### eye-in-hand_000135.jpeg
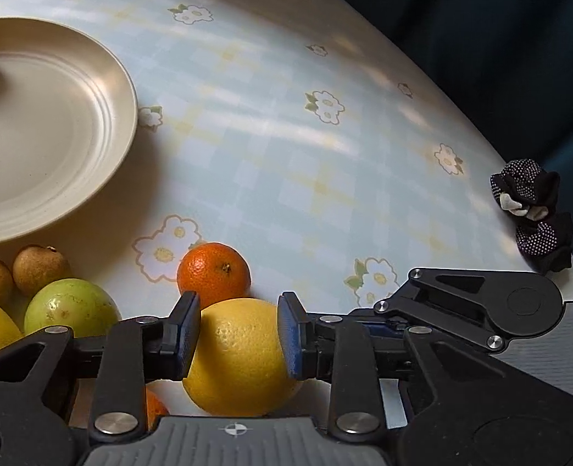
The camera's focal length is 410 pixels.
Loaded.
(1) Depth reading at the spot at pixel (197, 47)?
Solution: 33.0 cm
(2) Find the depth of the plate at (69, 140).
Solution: 22.5 cm
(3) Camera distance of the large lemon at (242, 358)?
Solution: 14.5 cm
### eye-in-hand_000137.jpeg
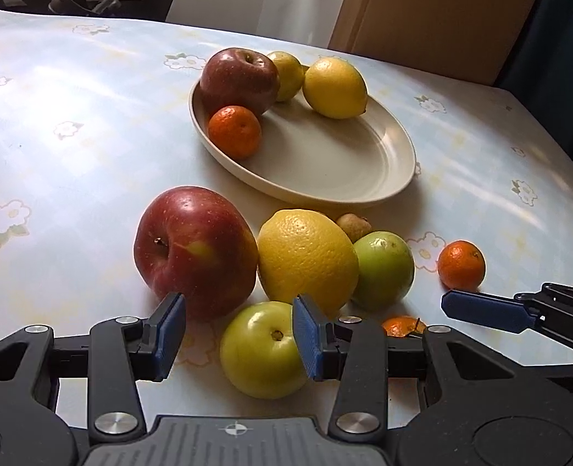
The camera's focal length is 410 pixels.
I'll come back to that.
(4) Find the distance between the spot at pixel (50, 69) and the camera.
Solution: 32.8 cm
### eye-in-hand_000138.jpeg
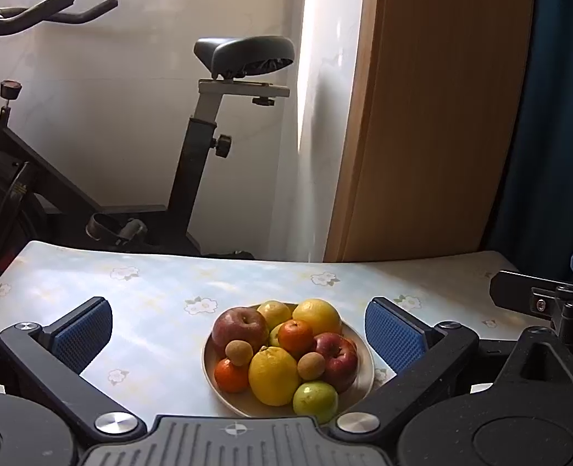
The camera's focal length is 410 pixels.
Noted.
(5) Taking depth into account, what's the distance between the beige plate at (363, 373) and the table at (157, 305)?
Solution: 28.1 cm
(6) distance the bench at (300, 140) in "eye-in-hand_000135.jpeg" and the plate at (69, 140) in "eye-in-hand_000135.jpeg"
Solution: 17.3 cm
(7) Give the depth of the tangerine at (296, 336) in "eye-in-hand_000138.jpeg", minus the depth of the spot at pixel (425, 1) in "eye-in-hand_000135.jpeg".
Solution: -10.1 cm
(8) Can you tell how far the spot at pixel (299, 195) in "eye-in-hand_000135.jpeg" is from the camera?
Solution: 28.6 cm
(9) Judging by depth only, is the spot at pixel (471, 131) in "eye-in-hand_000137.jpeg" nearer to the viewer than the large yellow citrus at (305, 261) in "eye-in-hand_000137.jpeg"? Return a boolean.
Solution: False
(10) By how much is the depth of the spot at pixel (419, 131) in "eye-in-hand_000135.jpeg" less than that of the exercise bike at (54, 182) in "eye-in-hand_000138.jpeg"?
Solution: 44.5 cm
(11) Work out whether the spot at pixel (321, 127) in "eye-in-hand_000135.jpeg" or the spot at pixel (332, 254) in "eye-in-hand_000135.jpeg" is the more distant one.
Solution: The spot at pixel (321, 127) in "eye-in-hand_000135.jpeg"
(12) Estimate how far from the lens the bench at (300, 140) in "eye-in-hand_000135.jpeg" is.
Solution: 31.7 cm
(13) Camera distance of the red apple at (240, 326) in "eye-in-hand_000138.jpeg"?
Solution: 43.5 cm
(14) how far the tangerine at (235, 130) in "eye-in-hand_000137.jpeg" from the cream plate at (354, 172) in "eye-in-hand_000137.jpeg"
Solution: 11.0 cm
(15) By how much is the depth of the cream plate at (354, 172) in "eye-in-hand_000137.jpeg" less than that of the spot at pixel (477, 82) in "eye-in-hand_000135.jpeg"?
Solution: 18.5 cm
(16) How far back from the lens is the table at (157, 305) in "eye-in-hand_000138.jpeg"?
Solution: 53.0 cm
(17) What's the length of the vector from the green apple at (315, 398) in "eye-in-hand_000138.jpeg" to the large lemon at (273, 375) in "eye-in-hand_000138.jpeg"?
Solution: 4.8 cm
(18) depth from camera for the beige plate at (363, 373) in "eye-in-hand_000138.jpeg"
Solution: 45.2 cm
